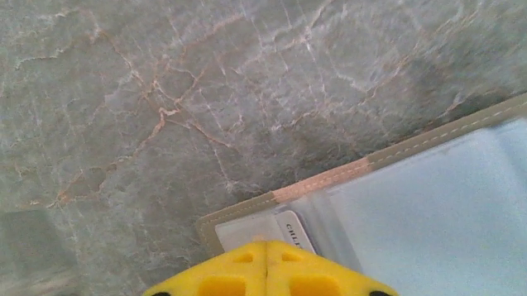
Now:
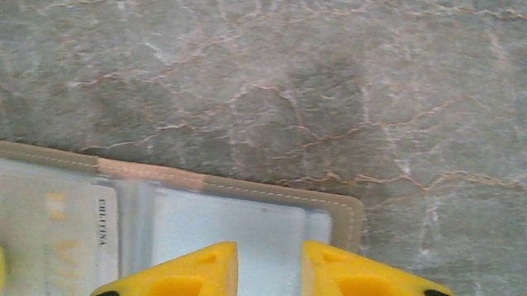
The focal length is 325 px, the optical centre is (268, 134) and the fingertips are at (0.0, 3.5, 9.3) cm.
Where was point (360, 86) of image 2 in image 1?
out of view
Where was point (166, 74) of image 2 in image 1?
[365, 100]
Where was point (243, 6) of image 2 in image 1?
[442, 13]
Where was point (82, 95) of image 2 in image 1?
[285, 136]
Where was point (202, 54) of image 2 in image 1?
[401, 74]
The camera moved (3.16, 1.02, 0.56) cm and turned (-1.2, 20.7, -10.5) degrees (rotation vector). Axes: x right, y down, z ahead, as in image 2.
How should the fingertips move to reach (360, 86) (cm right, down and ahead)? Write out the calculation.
Same point in image 1: out of view, so can't triangulate
Estimated depth ~ 11.1 cm
Right of the camera = (x - centre x) * depth / focal length = (360 - 268) * 11.1 / 325 = 3.1 cm
Down from the camera = (y - centre y) * depth / focal length = (86 - 134) * 11.1 / 325 = -1.6 cm
Offset = (right, down, depth) - fingertips = (3.1, -1.6, 11.1) - (0.0, 3.5, 9.3) = (3.1, -5.1, 1.8) cm
Between the fingers? no
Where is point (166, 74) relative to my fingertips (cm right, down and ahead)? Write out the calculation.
Same point in image 1: (365, 100)
Lens distortion: small
With the camera's turn undone = (365, 100) rotated by (1.2, -20.7, 10.5) degrees = (250, 102)
Shift in x = 250 - 166 = 84 px
Pixels from centre = 250 - 268 = -18 px
Depth = (focal length * move right - pixels from centre * move ahead) / shift = (325 * 3.16 - (-18) * 0.56) / 84 = (1027 - (-10.08)) / 84 = 1037.08 / 84 = 12.3 cm
Right of the camera = (x - centre x) * depth / focal length = (166 - 268) * 12.3 / 325 = -3.9 cm
Down from the camera = (y - centre y) * depth / focal length = (74 - 134) * 12.3 / 325 = -2.3 cm
Offset = (right, down, depth) - fingertips = (-3.9, -2.3, 12.3) - (0.0, 3.5, 9.3) = (-3.9, -5.8, 3.0) cm
Between the fingers? no
